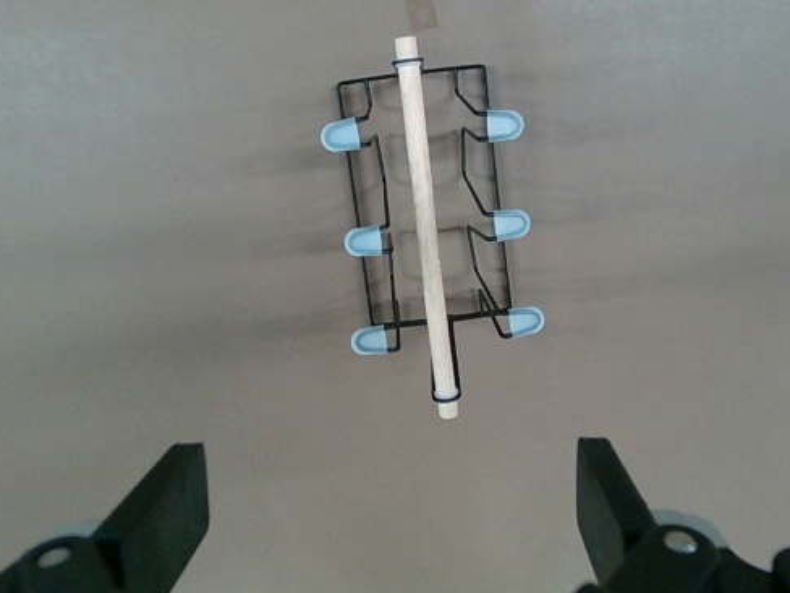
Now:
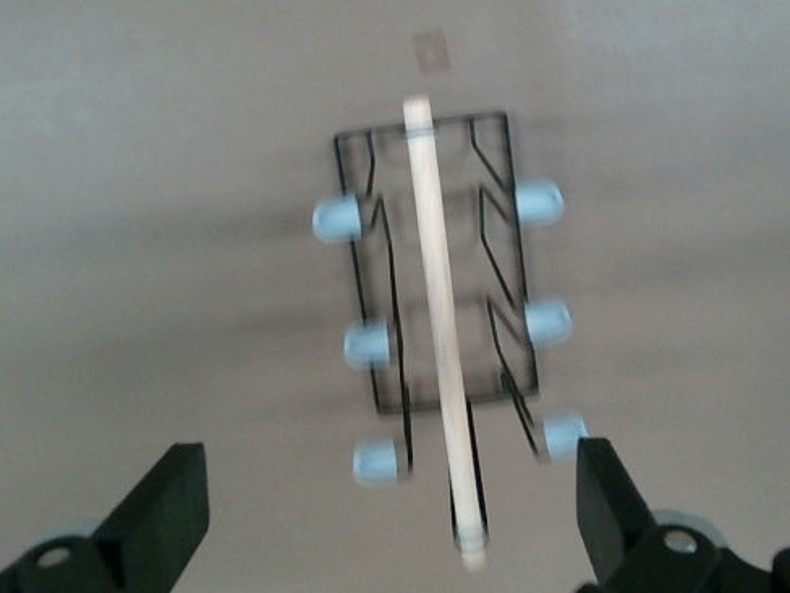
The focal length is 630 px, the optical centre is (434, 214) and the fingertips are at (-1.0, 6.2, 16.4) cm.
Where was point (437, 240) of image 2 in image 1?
[422, 152]
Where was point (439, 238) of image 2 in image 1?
[424, 151]
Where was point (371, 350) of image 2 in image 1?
[366, 245]
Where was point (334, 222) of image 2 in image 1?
[338, 137]
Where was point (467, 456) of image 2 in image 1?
[444, 332]
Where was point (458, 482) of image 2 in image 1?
[437, 349]
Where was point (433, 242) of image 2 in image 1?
[418, 153]
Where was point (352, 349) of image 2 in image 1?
[350, 243]
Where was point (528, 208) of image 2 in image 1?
[496, 125]
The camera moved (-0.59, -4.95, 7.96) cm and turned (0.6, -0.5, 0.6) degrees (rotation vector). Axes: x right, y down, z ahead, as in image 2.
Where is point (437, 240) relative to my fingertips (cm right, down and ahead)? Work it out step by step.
Same point in image 1: (422, 152)
Lens distortion: small
Without the rotation = (422, 152) rotated by (-0.6, 0.5, -0.6) degrees = (427, 159)
Parallax in y = 159 - 240 = -81 px
Pixels from centre = 159 - 214 = -55 px
Depth = (focal length * move down - pixels from centre * move ahead) / parallax = (630 * (-4.95) - (-55) * 7.96) / (-81) = (-3118.5 - (-437.8)) / (-81) = -2680.7 / (-81) = 33.1 cm
Right of the camera = (x - centre x) * depth / focal length = (437 - 434) * 33.1 / 630 = 0.2 cm
Down from the camera = (y - centre y) * depth / focal length = (240 - 214) * 33.1 / 630 = 1.4 cm
Offset = (right, down, depth) - fingertips = (0.2, 1.4, 33.1) - (-1.0, 6.2, 16.4) = (1.2, -4.8, 16.7) cm
Between the fingers? no
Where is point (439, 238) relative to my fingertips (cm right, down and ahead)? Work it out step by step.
Same point in image 1: (424, 151)
Lens distortion: small
Without the rotation = (424, 151) rotated by (-0.6, 0.5, -0.6) degrees = (429, 158)
Parallax in y = 158 - 238 = -80 px
Pixels from centre = 158 - 214 = -56 px
Depth = (focal length * move down - pixels from centre * move ahead) / parallax = (630 * (-4.95) - (-56) * 7.96) / (-80) = (-3118.5 - (-445.76)) / (-80) = -2672.74 / (-80) = 33.4 cm
Right of the camera = (x - centre x) * depth / focal length = (439 - 434) * 33.4 / 630 = 0.3 cm
Down from the camera = (y - centre y) * depth / focal length = (238 - 214) * 33.4 / 630 = 1.3 cm
Offset = (right, down, depth) - fingertips = (0.3, 1.3, 33.4) - (-1.0, 6.2, 16.4) = (1.3, -4.9, 17.0) cm
Between the fingers? no
